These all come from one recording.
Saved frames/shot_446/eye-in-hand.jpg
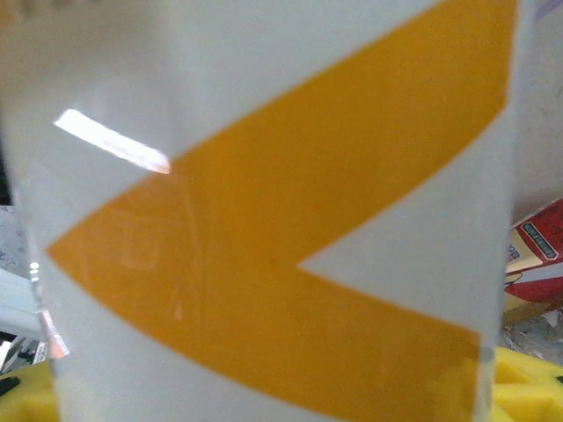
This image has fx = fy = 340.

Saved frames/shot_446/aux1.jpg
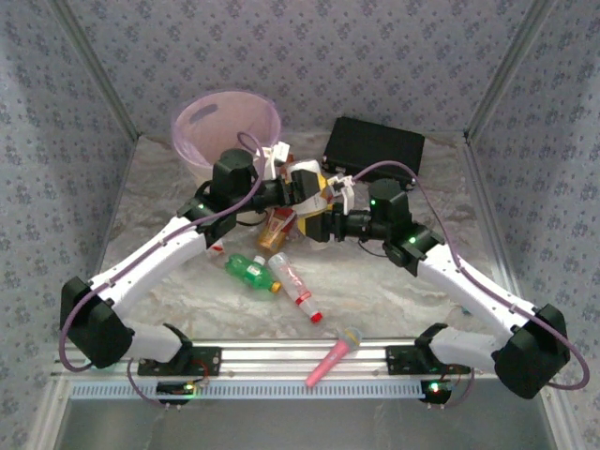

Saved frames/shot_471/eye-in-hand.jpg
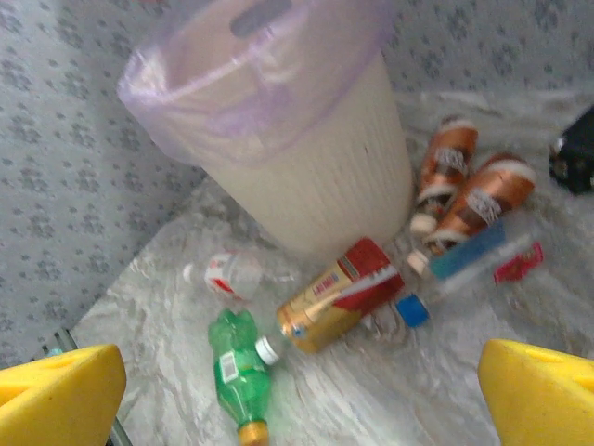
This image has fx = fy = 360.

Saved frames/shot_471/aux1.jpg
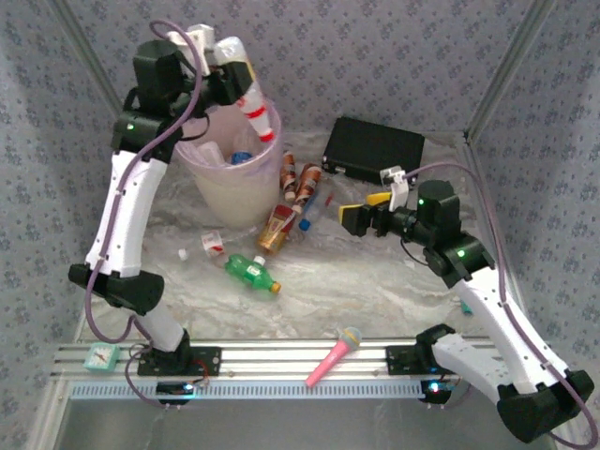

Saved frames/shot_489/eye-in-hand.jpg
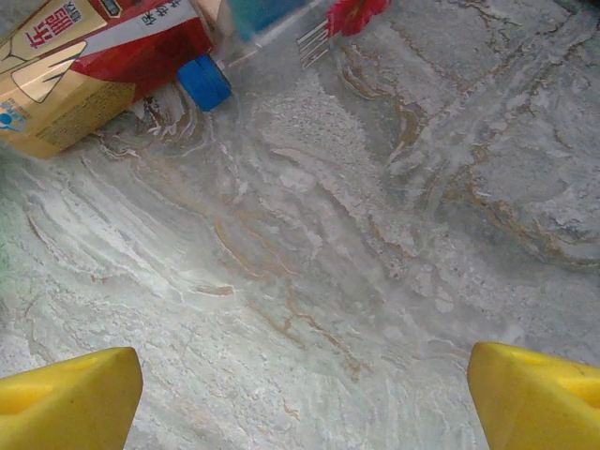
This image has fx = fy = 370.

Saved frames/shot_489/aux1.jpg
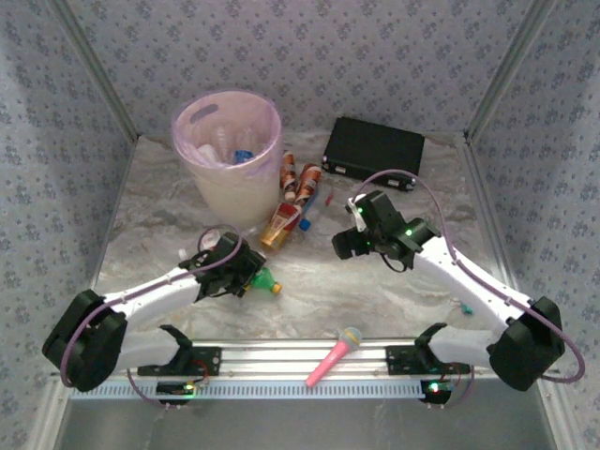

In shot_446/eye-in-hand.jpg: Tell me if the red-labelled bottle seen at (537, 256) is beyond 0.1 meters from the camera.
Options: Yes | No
Yes

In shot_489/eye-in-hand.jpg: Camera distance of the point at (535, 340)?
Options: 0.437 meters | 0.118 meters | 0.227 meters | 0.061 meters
0.227 meters

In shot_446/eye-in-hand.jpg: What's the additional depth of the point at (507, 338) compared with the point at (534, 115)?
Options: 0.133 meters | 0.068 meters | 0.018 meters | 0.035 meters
0.068 meters

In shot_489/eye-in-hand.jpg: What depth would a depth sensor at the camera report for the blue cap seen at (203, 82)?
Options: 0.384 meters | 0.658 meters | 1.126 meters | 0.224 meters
0.224 meters

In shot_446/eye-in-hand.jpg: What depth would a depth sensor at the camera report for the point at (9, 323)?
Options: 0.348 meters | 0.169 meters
0.348 meters

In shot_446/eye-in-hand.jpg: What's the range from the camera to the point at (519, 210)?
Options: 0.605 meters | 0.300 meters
0.300 meters

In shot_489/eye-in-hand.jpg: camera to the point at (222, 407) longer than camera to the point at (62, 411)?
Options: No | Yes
Yes

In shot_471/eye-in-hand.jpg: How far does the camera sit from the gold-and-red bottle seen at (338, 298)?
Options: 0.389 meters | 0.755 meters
0.389 meters

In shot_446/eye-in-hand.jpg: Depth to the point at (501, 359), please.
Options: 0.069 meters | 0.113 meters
0.069 meters

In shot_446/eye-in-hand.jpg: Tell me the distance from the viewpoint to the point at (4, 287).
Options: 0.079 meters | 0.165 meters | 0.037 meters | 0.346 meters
0.346 meters

